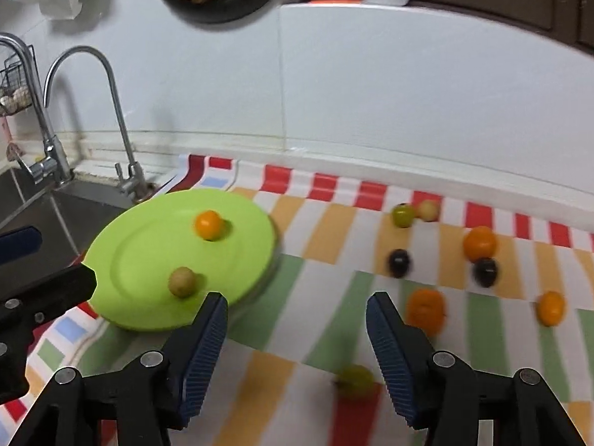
Q1. width of the tan round fruit at 182,281 less than 1 cm?
A. Yes B. No
A1. B

Q2. To place the tan round fruit at 182,281 at the horizontal centre of the image, should we move it left or right?
A. right B. left
A2. A

Q3. Tell me which way the green plate at 126,252 should move sideways to be centred in the frame.
A. right B. left
A3. A

